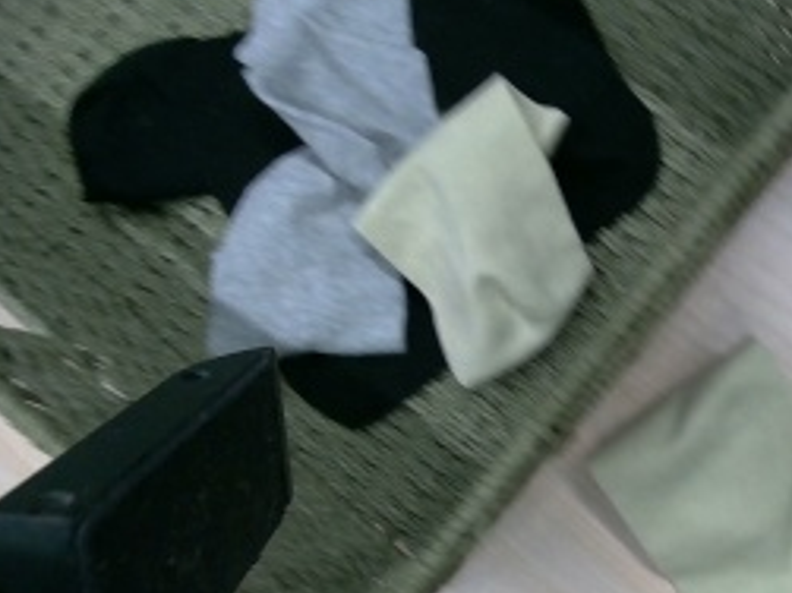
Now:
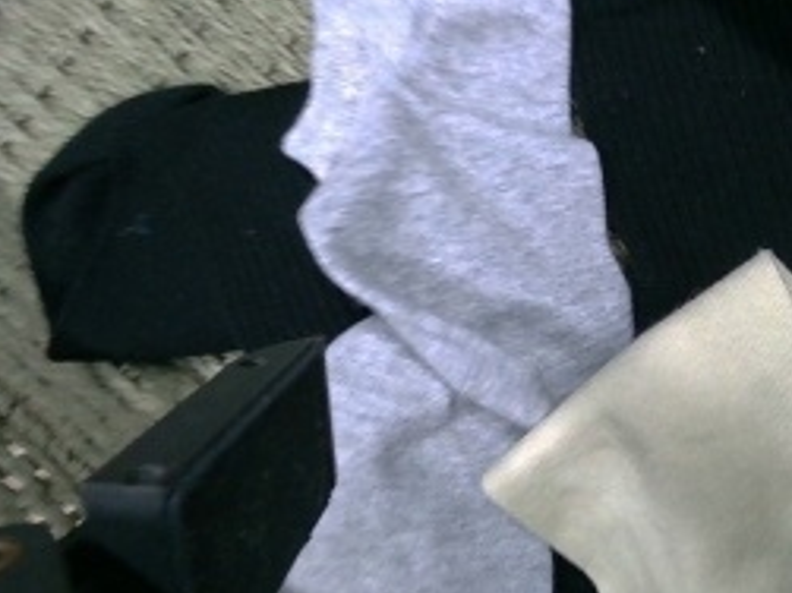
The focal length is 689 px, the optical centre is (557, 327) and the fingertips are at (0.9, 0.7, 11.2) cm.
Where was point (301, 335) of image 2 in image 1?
[248, 172]
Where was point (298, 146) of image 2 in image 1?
[241, 51]
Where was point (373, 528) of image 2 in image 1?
[288, 264]
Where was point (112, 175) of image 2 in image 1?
[128, 89]
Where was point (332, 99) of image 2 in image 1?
[264, 26]
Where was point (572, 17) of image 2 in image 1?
out of view
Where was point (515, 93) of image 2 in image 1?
[375, 26]
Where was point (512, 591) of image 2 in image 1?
[379, 313]
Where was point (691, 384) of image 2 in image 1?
[462, 150]
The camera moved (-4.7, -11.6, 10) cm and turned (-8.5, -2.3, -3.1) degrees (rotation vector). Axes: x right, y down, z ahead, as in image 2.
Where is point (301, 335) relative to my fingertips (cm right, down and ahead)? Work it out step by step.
Match in image 1: (248, 172)
Lens distortion: small
With the camera's turn undone = (248, 172) rotated by (8.5, 2.3, 3.1) degrees = (279, 47)
Disparity in y = 47 − 335 = -288 px
Pixels from centre = 47 − 327 = -280 px
Depth = (focal length × move down − pixels from centre × move ahead) / disparity = (689 × (-11.6) − (-280) × 10) / (-288) = (-7992.4 − (-2800)) / (-288) = -5192.4 / (-288) = 18.0 cm
Right of the camera = (x − centre x) × depth / focal length = (301 − 557) × 18.0 / 689 = -6.7 cm
Down from the camera = (y − centre y) × depth / focal length = (335 − 327) × 18.0 / 689 = 0.2 cm
Offset = (right, down, depth) − fingertips = (-6.7, 0.2, 18.0) − (0.9, 0.7, 11.2) = (-7.6, -0.5, 6.8) cm
Between the fingers? no
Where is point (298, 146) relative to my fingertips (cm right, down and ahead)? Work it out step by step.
Match in image 1: (241, 51)
Lens distortion: small
With the camera's turn undone = (241, 51) rotated by (8.5, 2.3, 3.1) degrees = (270, -87)
Disparity in y = -87 − 146 = -233 px
Pixels from centre = -87 − 327 = -414 px
Depth = (focal length × move down − pixels from centre × move ahead) / disparity = (689 × (-11.6) − (-414) × 10) / (-233) = (-7992.4 − (-4140)) / (-233) = -3852.4 / (-233) = 16.5 cm
Right of the camera = (x − centre x) × depth / focal length = (298 − 557) × 16.5 / 689 = -6.2 cm
Down from the camera = (y − centre y) × depth / focal length = (146 − 327) × 16.5 / 689 = -4.3 cm
Offset = (right, down, depth) − fingertips = (-6.2, -4.3, 16.5) − (0.9, 0.7, 11.2) = (-7.1, -5.0, 5.3) cm
Between the fingers? no
